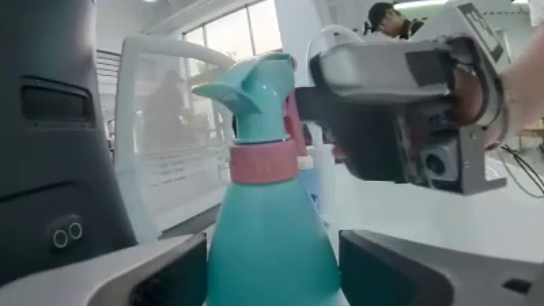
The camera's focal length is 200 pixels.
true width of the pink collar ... 0.016 m
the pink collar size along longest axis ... 0.027 m
